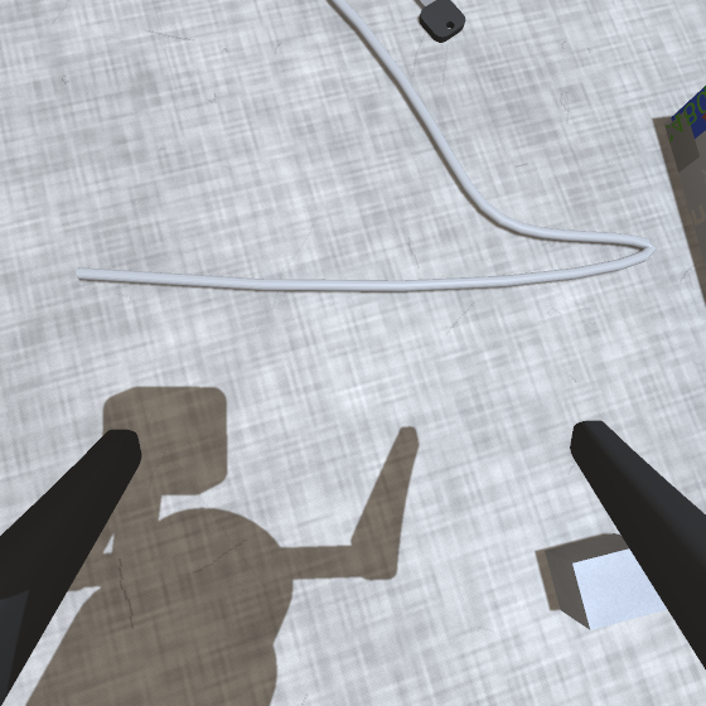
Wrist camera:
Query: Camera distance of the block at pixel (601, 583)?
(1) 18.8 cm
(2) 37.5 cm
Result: (1)
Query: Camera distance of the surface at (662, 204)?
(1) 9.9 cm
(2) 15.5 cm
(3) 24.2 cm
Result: (3)
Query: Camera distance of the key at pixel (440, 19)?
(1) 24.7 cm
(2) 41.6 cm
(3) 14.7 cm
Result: (1)
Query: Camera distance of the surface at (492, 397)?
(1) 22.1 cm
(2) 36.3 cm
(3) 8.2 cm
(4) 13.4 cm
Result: (1)
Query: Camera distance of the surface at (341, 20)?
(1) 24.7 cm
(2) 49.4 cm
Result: (1)
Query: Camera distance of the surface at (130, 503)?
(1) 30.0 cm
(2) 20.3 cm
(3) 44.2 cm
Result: (2)
